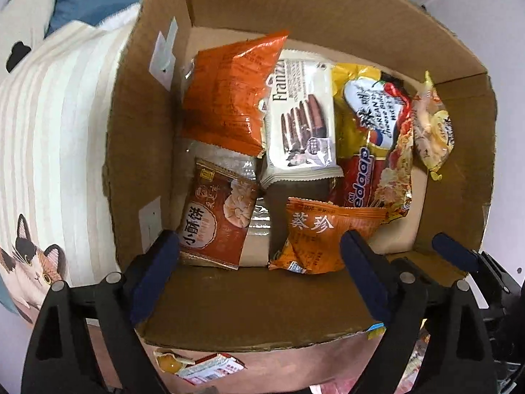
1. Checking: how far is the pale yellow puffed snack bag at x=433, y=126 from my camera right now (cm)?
approximately 18.7 cm
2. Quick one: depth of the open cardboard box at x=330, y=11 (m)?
approximately 0.140 m
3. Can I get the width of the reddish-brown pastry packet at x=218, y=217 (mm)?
approximately 58 mm
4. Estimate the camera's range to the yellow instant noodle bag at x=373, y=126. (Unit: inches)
approximately 6.9 in
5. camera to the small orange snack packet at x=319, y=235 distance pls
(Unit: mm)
approximately 157 mm
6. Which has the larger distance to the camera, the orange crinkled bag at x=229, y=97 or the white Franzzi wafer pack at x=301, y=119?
the white Franzzi wafer pack
